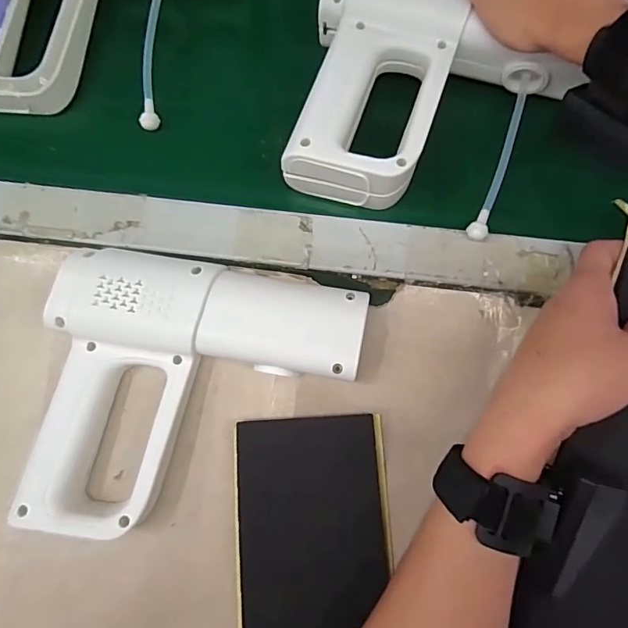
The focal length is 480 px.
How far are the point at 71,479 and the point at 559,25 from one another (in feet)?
1.345

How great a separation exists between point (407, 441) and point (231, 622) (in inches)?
6.22

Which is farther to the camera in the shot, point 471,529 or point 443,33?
point 443,33

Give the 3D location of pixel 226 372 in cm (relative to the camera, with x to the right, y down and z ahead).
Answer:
(-5.7, 3.8, 32.7)

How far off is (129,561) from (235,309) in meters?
0.172

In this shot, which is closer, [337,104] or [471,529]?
[471,529]

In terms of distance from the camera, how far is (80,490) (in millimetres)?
318

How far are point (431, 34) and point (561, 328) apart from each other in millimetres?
219

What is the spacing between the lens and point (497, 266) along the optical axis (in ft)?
1.105

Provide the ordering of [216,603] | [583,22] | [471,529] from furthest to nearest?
[216,603]
[583,22]
[471,529]

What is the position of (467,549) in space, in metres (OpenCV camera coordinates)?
(0.075, 0.114, 0.238)

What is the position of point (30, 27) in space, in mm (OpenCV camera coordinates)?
(-220, -224, 373)

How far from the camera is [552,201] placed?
0.373 m

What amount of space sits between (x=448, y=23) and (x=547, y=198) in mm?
154

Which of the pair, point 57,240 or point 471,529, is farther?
point 57,240

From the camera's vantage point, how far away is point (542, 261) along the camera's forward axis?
13.23 inches

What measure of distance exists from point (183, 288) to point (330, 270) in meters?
0.102

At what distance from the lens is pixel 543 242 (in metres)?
0.338

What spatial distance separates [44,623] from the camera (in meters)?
0.319

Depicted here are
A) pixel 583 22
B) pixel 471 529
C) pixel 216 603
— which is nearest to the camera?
pixel 471 529

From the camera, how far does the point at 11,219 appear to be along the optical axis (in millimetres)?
355

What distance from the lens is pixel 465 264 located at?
0.341 metres

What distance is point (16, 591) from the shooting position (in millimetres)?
320
